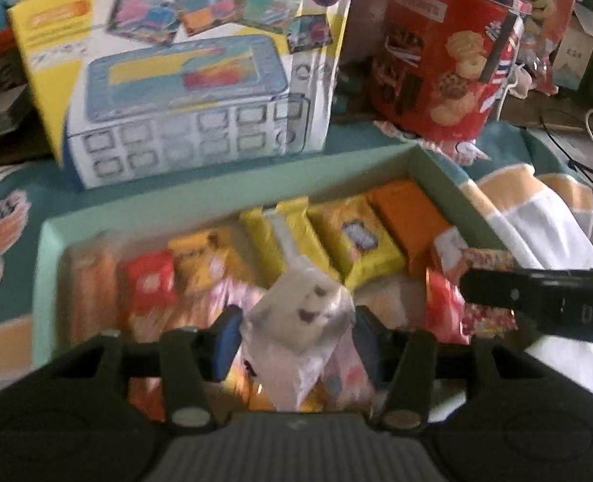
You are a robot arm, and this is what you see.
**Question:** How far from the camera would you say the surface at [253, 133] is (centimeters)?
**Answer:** 38.6

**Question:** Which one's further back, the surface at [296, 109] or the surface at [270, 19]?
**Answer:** surface at [296, 109]

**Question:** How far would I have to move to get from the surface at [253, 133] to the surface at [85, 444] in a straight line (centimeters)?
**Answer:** 37.2

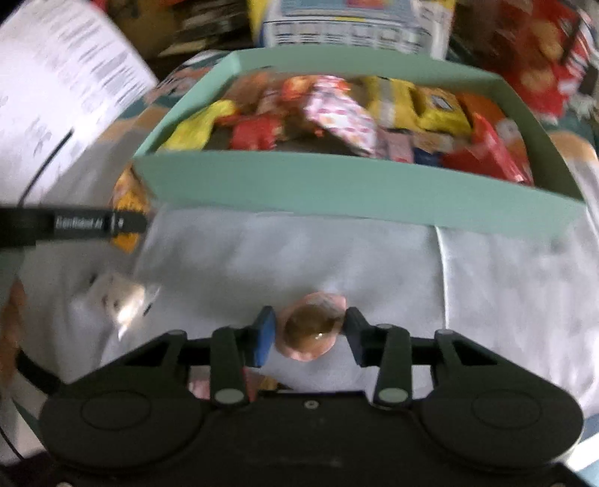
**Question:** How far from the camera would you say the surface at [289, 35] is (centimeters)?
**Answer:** 35.8

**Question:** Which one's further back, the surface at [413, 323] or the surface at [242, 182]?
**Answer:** surface at [242, 182]

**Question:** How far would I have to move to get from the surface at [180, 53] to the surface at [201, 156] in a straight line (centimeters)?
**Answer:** 55.1

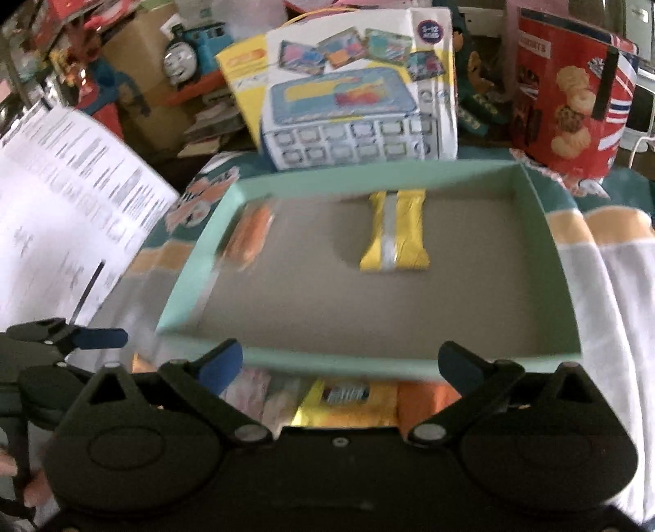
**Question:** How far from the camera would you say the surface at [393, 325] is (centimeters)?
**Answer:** 27.7

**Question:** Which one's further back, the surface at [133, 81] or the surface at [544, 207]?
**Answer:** surface at [133, 81]

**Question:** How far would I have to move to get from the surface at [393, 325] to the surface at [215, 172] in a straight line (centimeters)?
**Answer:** 48.8

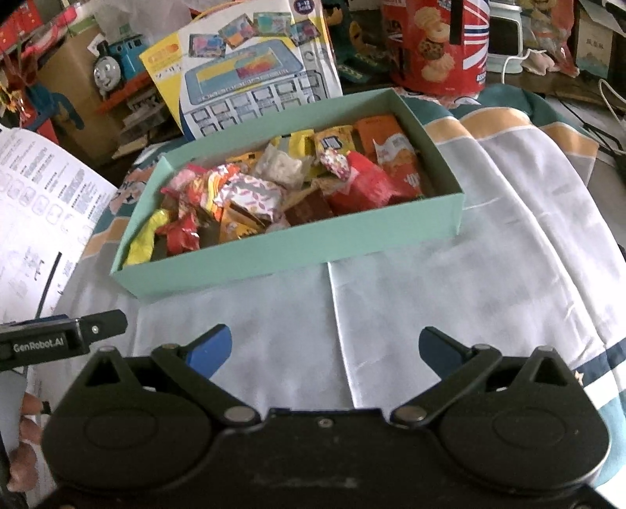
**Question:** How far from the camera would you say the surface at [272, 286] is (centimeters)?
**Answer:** 28.3

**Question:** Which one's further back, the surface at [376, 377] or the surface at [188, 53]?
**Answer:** surface at [188, 53]

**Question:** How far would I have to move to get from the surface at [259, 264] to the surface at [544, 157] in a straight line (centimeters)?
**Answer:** 40.1

